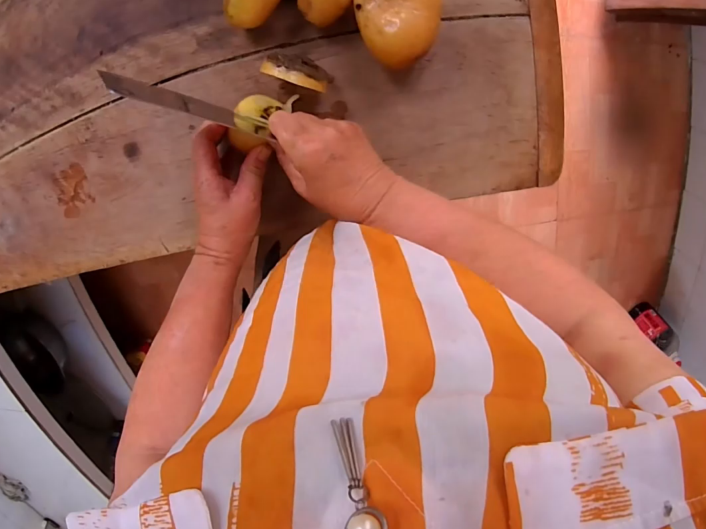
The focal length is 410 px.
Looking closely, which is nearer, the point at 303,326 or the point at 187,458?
the point at 187,458

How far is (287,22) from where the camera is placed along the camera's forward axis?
1.081ft

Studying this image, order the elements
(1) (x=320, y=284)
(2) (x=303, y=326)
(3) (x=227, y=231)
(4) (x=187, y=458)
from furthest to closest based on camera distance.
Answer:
1. (3) (x=227, y=231)
2. (1) (x=320, y=284)
3. (2) (x=303, y=326)
4. (4) (x=187, y=458)

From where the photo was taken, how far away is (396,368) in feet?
0.593

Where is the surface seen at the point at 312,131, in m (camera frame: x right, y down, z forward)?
(-0.031, -0.100, 0.296)

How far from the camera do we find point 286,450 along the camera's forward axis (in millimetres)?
147

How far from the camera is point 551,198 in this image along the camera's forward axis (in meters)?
1.161

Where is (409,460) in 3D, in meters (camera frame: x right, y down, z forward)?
(0.020, 0.072, 0.137)

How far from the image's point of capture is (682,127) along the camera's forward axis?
1013mm

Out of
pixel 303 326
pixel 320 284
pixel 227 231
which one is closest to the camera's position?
pixel 303 326

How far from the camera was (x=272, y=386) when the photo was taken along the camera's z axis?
19.3 cm

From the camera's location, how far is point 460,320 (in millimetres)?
199

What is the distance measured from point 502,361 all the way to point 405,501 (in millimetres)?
74

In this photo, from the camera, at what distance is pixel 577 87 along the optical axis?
3.213 feet

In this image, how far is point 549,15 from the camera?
32.7 centimetres

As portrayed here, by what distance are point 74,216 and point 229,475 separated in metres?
0.438

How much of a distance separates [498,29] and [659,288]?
150.4 cm

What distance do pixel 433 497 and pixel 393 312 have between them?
107 mm

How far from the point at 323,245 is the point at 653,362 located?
25.4cm

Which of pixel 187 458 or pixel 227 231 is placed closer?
pixel 187 458

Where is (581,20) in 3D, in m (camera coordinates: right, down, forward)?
(0.647, -0.706, 0.887)

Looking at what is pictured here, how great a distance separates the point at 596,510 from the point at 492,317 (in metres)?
0.113
